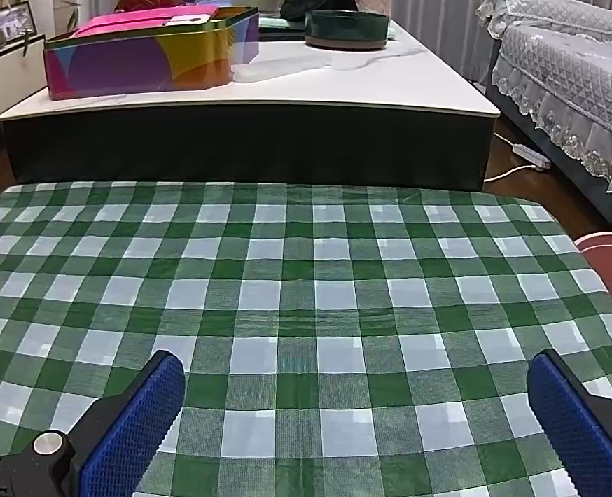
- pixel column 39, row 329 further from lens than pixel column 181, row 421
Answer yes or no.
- Yes.
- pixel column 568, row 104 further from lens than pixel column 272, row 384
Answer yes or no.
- Yes.
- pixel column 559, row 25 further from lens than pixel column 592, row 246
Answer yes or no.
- Yes.
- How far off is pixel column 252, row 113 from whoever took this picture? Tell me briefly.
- Depth: 16.3 inches.
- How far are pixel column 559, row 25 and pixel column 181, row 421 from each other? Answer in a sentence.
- It's about 76.0 inches.
